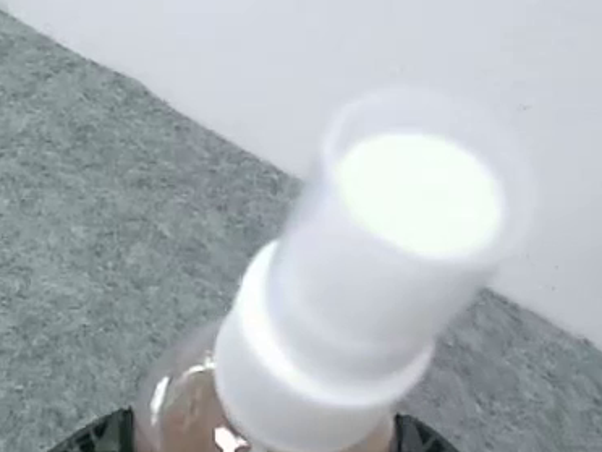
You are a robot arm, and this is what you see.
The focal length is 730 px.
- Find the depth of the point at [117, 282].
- 27.4cm
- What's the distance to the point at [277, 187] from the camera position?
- 34.2cm
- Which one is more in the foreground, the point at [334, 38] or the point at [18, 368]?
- the point at [18, 368]
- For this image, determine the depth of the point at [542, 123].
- 28.3cm
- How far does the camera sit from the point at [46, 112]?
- 33.4cm
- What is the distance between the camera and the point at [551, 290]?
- 31.6cm
